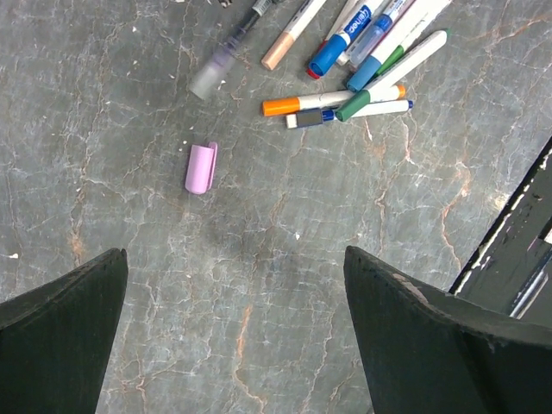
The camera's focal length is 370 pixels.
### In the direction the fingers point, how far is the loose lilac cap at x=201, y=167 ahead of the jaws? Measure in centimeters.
14.1cm

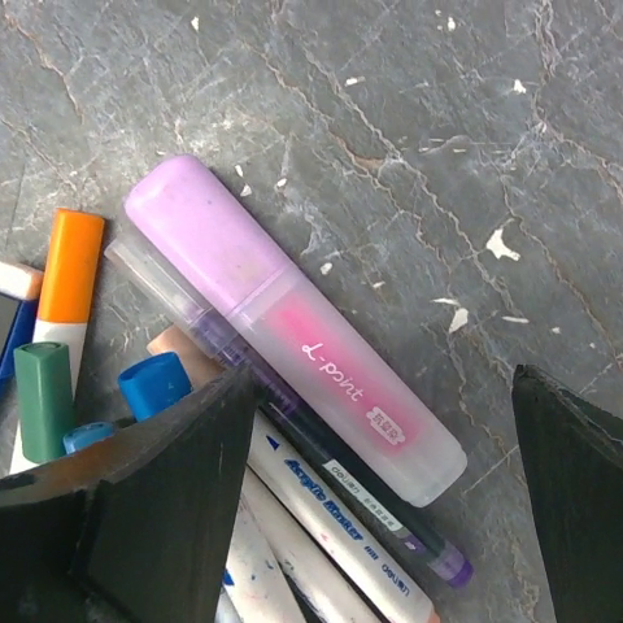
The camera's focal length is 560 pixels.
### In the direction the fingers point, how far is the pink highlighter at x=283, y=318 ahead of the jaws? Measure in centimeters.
1.1cm

